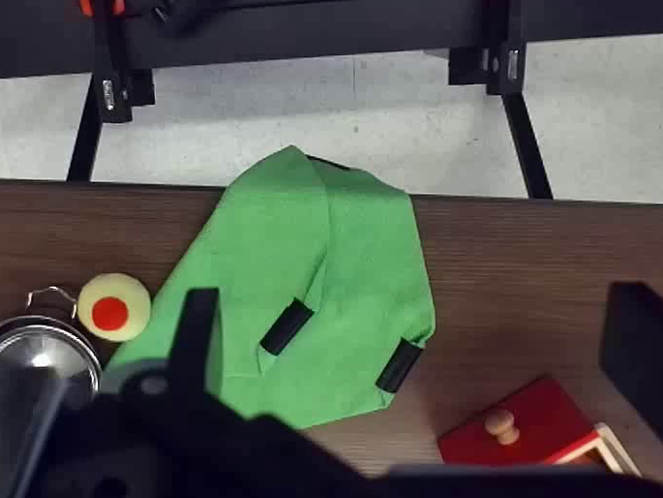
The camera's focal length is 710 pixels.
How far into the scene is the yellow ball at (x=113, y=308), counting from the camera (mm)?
553 millimetres
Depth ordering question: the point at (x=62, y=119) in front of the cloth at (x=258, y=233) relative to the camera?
no
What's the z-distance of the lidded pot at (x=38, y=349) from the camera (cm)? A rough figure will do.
56 centimetres
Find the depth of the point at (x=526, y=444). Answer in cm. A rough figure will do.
55 centimetres
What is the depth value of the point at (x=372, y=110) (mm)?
1244 millimetres
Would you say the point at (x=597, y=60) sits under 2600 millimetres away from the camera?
yes
